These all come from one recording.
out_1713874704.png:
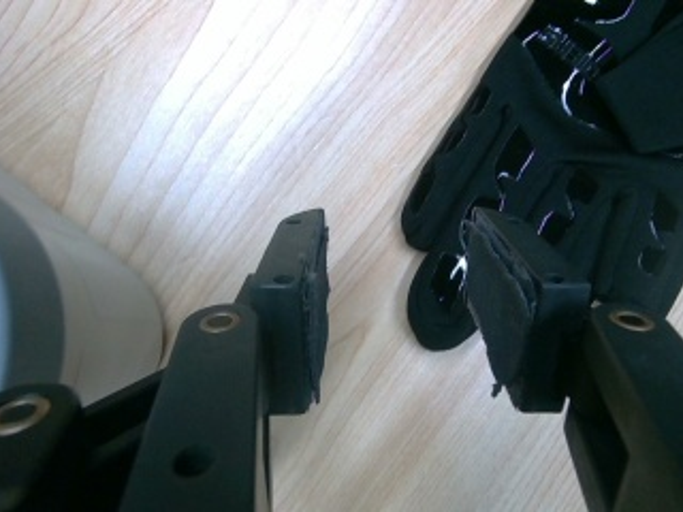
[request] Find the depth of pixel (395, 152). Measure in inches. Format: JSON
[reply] {"result_in": 6.7}
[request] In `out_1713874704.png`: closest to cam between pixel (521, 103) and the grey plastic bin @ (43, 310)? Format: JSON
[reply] {"result": "grey plastic bin @ (43, 310)"}
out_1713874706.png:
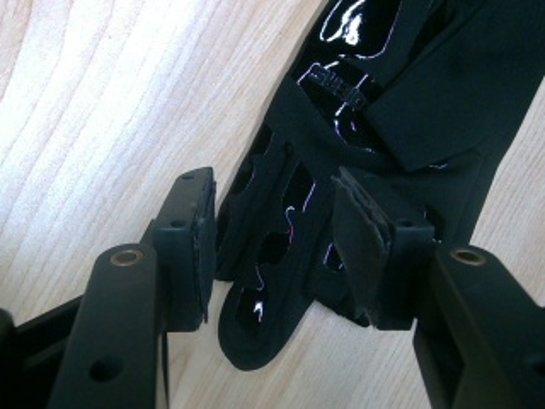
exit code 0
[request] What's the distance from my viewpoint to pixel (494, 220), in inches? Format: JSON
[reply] {"result_in": 6.6}
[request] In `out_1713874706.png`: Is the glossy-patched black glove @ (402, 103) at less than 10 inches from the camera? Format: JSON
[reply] {"result": true}
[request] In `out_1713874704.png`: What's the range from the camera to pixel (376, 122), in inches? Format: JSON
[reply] {"result_in": 6.7}
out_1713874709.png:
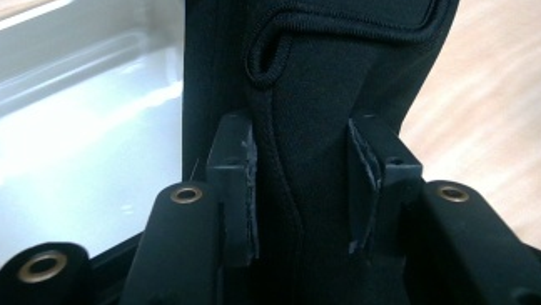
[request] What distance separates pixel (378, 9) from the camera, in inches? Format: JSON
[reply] {"result_in": 3.5}
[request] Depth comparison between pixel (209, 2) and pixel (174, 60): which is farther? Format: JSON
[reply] {"result": "pixel (174, 60)"}
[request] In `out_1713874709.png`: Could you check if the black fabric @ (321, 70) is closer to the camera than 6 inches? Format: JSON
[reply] {"result": true}
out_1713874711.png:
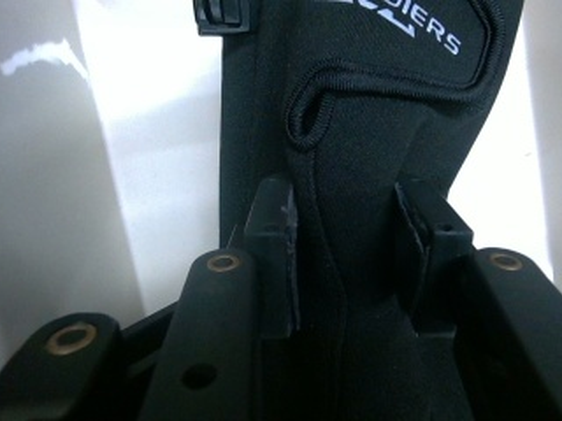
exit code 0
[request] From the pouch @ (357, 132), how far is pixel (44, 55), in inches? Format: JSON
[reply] {"result_in": 4.7}
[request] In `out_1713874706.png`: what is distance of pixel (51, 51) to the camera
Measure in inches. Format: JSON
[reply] {"result_in": 5.8}
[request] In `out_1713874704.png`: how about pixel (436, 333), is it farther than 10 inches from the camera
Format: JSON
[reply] {"result": false}
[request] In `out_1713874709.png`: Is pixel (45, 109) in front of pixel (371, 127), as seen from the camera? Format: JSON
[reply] {"result": false}
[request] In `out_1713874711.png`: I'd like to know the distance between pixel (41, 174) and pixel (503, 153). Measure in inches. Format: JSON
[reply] {"result_in": 7.4}
